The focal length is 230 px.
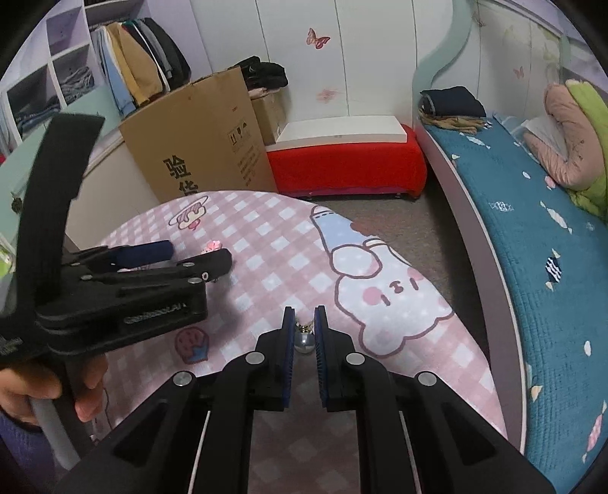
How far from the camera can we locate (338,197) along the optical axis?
1287 millimetres

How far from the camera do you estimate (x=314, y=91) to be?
42.79 inches

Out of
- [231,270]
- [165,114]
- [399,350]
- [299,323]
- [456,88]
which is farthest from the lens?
[456,88]

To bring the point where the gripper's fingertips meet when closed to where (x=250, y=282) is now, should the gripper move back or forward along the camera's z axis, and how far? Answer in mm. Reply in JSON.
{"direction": "forward", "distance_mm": 33}

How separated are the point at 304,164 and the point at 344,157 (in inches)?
7.62

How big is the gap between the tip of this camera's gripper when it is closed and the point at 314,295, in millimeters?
21

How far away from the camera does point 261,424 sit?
100 mm

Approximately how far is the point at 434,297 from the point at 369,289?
0.043 m

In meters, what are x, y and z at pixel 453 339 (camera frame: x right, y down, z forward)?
(0.085, 0.049, 0.108)

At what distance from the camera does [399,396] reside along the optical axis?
63mm

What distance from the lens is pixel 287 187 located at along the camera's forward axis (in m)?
1.206

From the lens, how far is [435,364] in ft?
0.338

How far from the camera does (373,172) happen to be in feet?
3.496

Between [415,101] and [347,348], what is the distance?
1.396 meters

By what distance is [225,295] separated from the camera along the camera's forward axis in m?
0.159

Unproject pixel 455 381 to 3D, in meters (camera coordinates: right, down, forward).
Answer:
(0.080, 0.068, 0.093)

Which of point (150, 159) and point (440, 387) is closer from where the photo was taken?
point (440, 387)

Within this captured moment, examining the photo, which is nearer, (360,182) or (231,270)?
(231,270)

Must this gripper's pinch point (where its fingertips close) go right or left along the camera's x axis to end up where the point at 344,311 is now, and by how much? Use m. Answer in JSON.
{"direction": "right", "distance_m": 0.022}

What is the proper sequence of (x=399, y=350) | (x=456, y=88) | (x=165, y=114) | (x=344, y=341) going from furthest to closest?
(x=456, y=88)
(x=165, y=114)
(x=399, y=350)
(x=344, y=341)

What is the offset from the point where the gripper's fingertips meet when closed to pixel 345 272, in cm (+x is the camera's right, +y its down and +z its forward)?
(2.5, -2.5, 2.4)

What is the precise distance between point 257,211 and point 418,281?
149 mm

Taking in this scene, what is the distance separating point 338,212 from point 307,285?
1.105 m

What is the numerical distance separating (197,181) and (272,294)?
2.667 ft

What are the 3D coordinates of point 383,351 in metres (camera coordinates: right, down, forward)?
(0.043, 0.053, 0.116)

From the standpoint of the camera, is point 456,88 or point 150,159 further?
point 456,88

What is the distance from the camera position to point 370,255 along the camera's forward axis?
157mm
